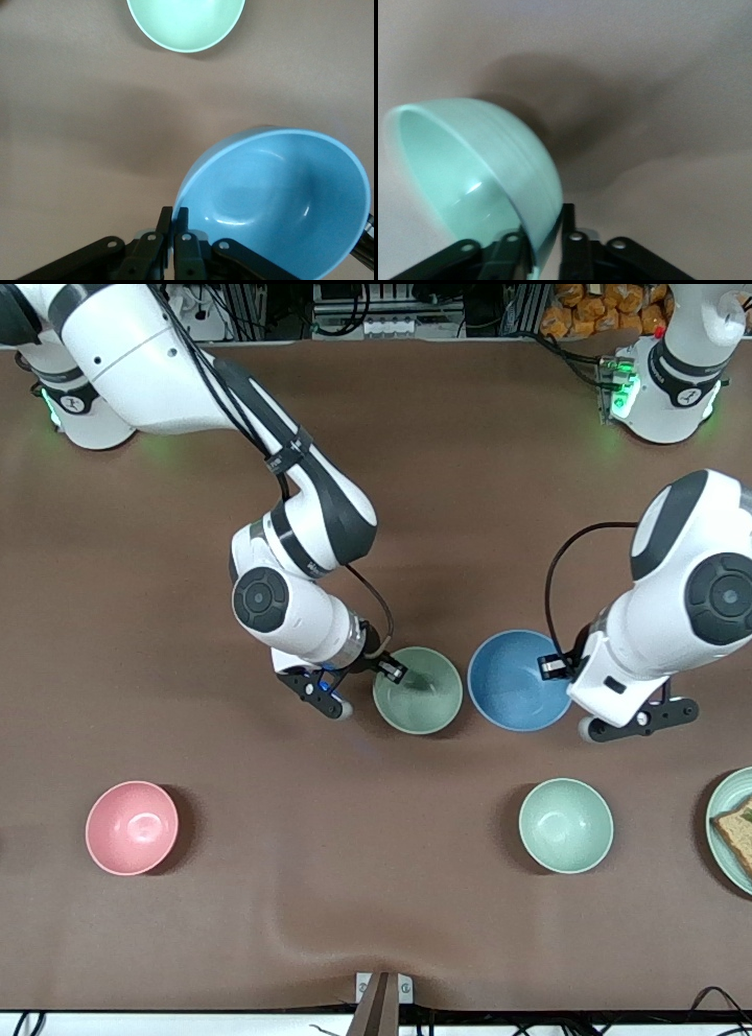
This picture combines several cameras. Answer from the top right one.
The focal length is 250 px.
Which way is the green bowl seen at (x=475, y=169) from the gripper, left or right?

Left

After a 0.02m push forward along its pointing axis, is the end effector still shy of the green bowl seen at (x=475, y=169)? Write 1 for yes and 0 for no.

1

